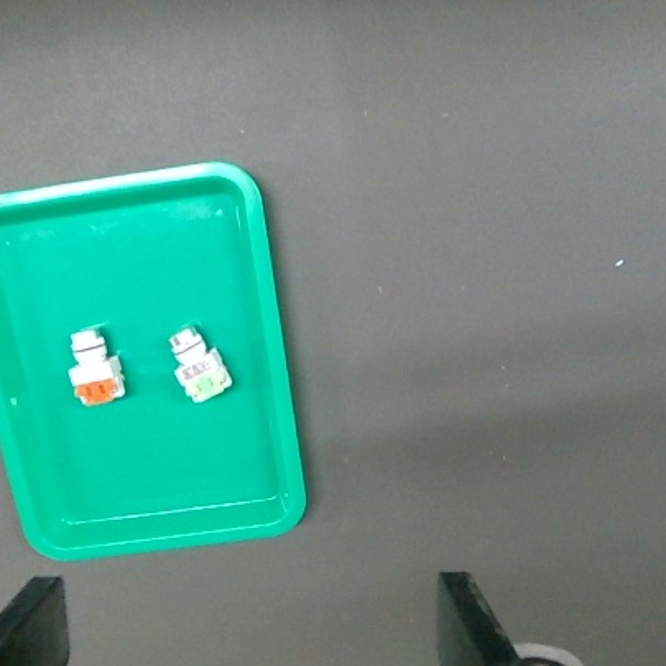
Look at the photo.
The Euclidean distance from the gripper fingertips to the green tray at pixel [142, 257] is 44 cm.
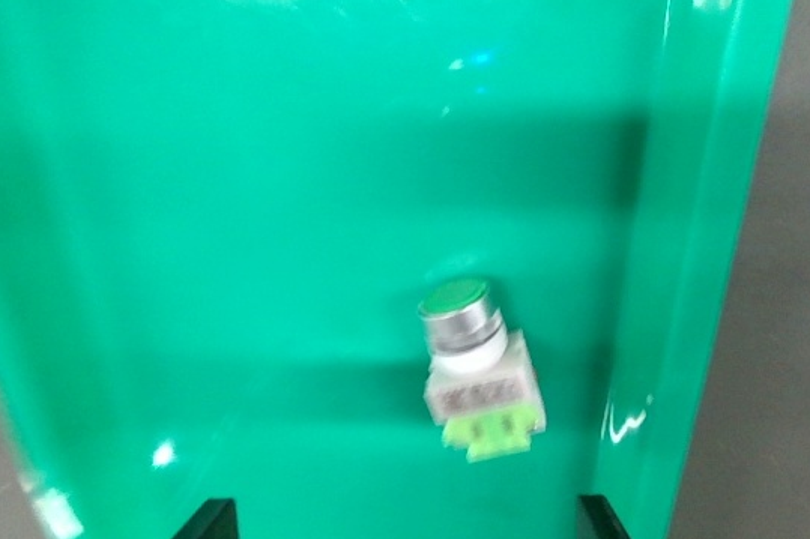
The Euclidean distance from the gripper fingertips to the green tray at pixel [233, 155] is 15 cm.
